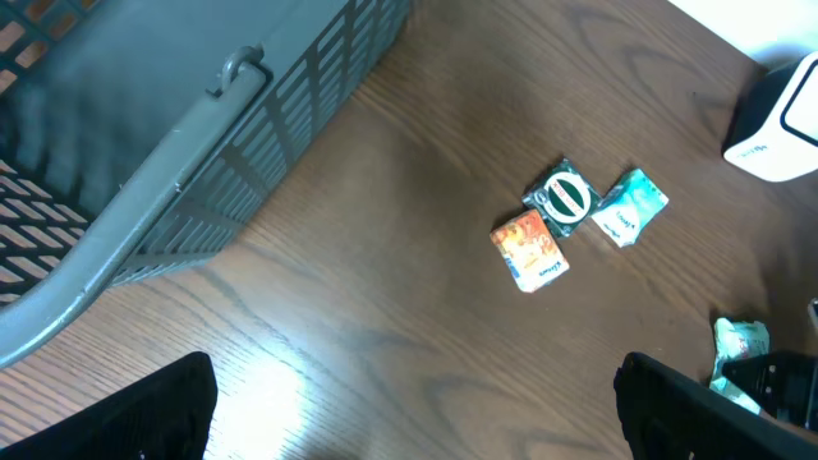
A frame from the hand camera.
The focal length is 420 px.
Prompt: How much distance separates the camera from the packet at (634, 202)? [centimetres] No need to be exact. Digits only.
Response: 45

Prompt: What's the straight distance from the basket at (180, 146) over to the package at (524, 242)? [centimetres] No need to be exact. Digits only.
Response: 33

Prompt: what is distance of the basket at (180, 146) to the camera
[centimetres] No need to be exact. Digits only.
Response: 18

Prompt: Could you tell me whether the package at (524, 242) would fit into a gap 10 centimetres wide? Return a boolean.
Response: true

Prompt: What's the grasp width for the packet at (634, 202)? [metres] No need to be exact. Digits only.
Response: 0.05

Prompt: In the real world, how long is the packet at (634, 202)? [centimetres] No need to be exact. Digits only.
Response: 7

